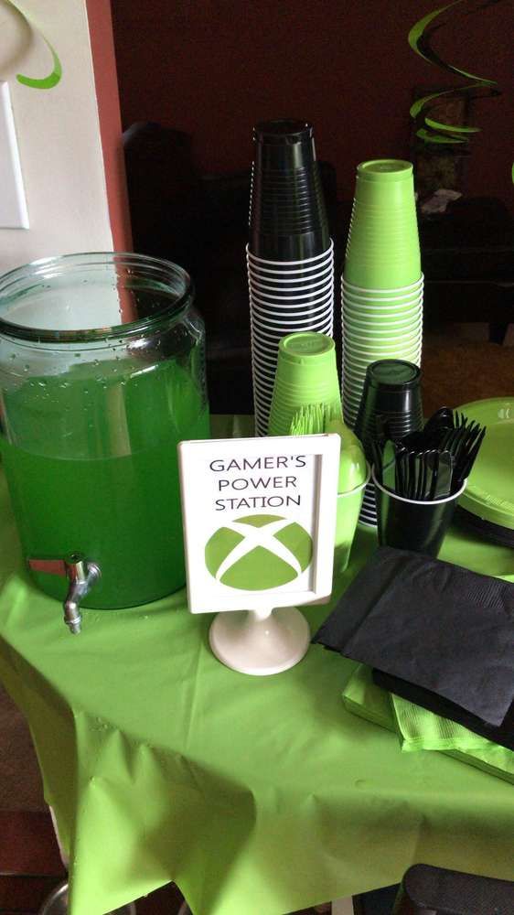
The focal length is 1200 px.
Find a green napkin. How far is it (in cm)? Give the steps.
Position in the image: (431, 729)
Edge pixels: (393, 715), (513, 754)
Size in pixels = sqrt((513 - 393)**2 + (754 - 715)**2) = 126 px
Real size ~ 9.7 cm
Distance from the camera = focal length * real size / size in pixels = 1200 * 9.7 / 126 = 92.4 cm
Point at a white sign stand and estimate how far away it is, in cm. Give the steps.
Position in the image: (259, 543)
Edge pixels: (255, 674), (262, 438)
Size in pixels = sqrt((262 - 255)**2 + (674 - 438)**2) = 236 px
Real size ~ 18.7 cm
Distance from the camera = focal length * real size / size in pixels = 1200 * 18.7 / 236 = 95.1 cm
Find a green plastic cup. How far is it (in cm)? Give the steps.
Position in the image: (383, 227)
Edge pixels: (380, 288), (386, 159)
Size in pixels = sqrt((386 - 380)**2 + (288 - 159)**2) = 129 px
Real size ~ 11.6 cm
Distance from the camera = focal length * real size / size in pixels = 1200 * 11.6 / 129 = 107.9 cm
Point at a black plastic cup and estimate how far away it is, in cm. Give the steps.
Position in the image: (286, 194)
Edge pixels: (283, 119), (290, 260)
Size in pixels = sqrt((290 - 283)**2 + (260 - 119)**2) = 141 px
Real size ~ 12.7 cm
Distance from the camera = focal length * real size / size in pixels = 1200 * 12.7 / 141 = 108.1 cm
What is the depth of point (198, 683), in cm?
100.0
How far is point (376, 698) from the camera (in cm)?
95.7
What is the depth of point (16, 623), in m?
1.072
